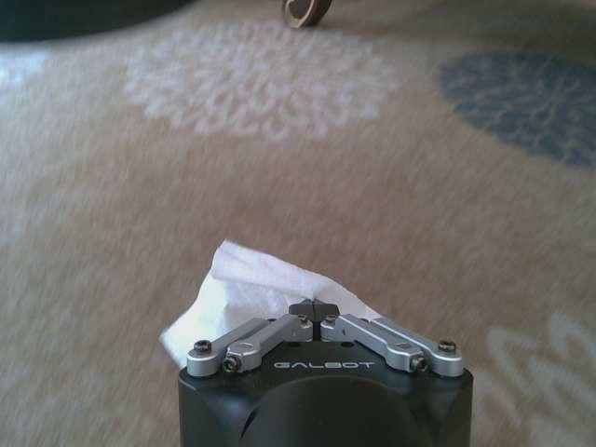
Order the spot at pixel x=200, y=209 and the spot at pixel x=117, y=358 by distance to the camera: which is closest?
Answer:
spot at pixel x=117, y=358
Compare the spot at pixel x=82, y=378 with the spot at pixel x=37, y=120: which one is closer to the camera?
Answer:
spot at pixel x=82, y=378
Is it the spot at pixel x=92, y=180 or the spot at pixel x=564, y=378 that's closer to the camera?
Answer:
spot at pixel x=564, y=378
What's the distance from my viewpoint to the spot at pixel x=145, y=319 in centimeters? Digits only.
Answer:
29.5
